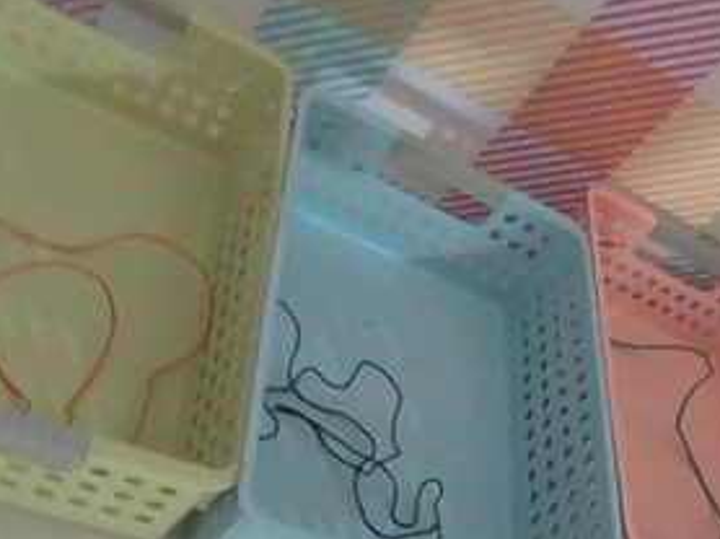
Prompt: What's the straight distance from the point at (198, 32) over to the point at (47, 504)? Use metres.
Response: 0.279 m.

Prompt: How big is the depth gap between the point at (537, 428) and the point at (47, 504)? Use metres.
Response: 0.168 m.

Prompt: Need depth of the point at (661, 504) from the camera. Use metres.
Response: 0.662 m.

Prompt: Distance of the point at (198, 32) from the lens? Use metres.
Response: 0.590 m.

Prompt: Which is closer: the point at (278, 110), the point at (249, 27)?
Response: The point at (278, 110).

Prompt: Please verify whether the lens is less than 0.95 m from the point at (695, 63). Answer yes or no.
Response: Yes.

Prompt: The point at (249, 27) is how far from the point at (695, 63)? Use metres.
Response: 0.289 m.

